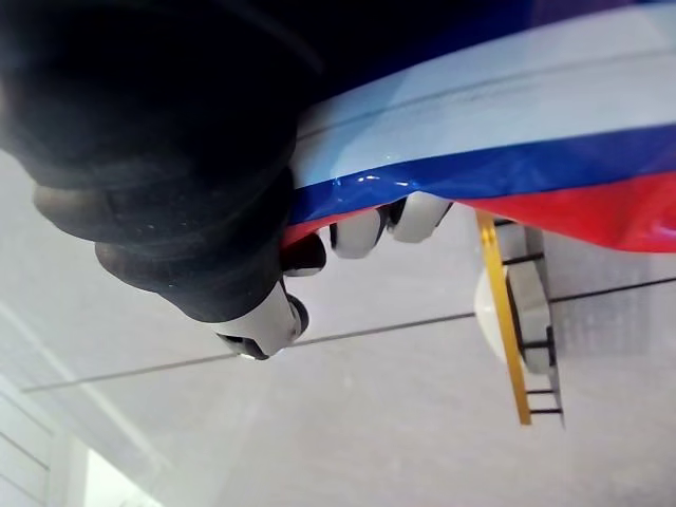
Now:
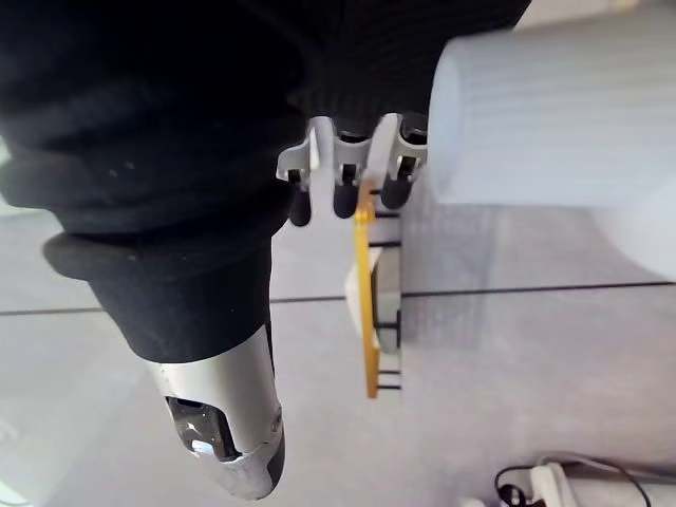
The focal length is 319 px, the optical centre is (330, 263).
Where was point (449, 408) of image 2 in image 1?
[618, 423]
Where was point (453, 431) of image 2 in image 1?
[626, 448]
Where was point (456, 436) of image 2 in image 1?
[631, 454]
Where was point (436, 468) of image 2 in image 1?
[608, 490]
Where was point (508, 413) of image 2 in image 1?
out of view
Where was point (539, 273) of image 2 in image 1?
out of view
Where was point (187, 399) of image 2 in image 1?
on the gripper
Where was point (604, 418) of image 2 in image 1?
out of view
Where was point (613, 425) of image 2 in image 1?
out of view
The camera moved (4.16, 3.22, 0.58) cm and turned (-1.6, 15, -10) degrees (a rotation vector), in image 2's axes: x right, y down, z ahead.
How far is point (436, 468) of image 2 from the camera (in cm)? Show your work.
In image 1: (608, 490)
Lens distortion: too large to triangulate
Depth: about 71.3 cm
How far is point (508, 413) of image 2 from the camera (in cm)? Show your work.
In image 1: out of view, so can't triangulate
Depth: about 60.7 cm
